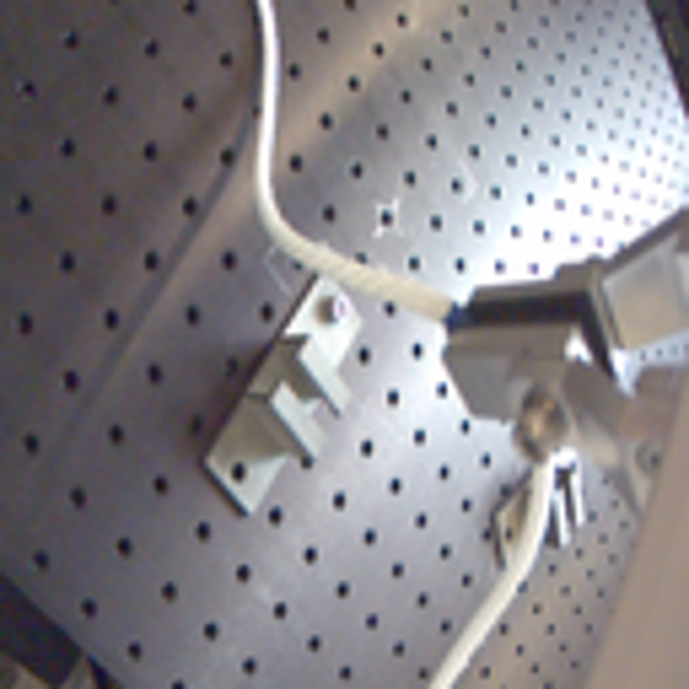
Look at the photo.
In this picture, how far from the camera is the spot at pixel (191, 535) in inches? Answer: Approx. 9.0 inches.
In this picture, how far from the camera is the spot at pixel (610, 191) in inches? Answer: Approx. 16.1 inches.
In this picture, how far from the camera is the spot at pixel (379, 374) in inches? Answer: Approx. 11.1 inches.
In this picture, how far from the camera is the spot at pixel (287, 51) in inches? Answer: Approx. 9.9 inches.
